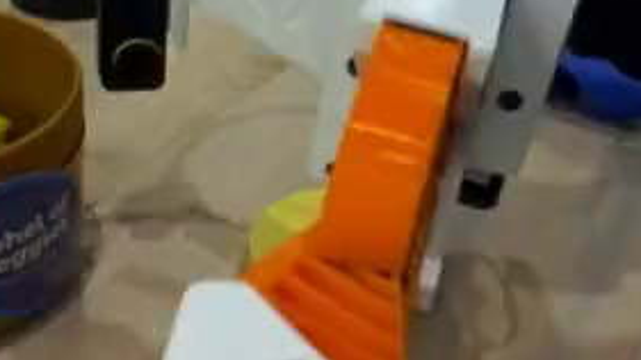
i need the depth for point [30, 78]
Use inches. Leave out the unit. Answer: 15.7
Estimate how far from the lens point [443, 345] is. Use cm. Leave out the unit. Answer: 37.6
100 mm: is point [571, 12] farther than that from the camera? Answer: yes
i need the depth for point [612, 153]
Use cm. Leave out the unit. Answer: 51.5
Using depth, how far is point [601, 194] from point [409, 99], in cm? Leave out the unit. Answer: 34.2
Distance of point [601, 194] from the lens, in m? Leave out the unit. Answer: 0.479
